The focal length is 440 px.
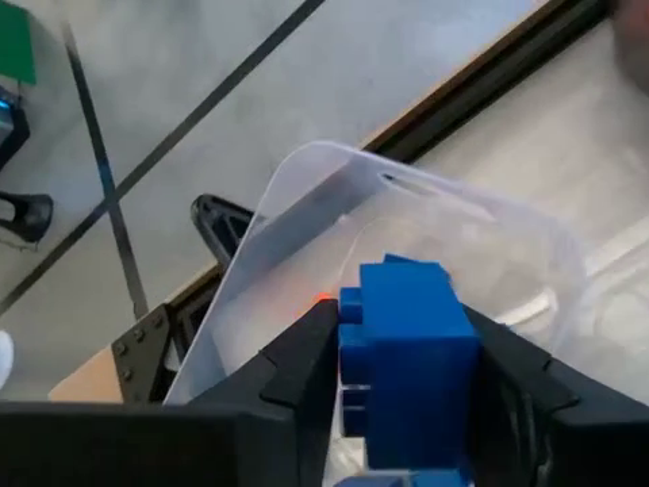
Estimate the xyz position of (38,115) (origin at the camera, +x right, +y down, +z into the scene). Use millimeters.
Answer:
(-1439, -643, 2229)

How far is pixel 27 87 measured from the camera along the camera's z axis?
2365 mm

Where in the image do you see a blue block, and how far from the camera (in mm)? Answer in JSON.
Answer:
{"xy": [407, 337], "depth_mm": 78}

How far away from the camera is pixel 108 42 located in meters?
2.052

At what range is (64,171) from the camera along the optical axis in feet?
6.473

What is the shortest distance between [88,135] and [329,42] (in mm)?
1214

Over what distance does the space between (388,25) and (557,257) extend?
4.023 feet

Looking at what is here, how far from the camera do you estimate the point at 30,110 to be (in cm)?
229.3

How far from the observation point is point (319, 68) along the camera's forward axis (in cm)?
134.8

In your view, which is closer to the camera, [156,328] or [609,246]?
[609,246]

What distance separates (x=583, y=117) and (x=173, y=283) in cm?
138.8

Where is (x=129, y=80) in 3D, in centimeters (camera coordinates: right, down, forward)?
(-83.2, -69.4, 188.4)

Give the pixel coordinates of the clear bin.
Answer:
(442, 222)

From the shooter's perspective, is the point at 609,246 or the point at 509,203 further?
the point at 509,203

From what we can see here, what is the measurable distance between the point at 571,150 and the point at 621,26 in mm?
69

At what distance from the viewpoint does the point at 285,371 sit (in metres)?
0.070

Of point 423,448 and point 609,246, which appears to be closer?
point 423,448

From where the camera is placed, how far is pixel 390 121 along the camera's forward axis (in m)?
0.257

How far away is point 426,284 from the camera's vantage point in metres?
0.097
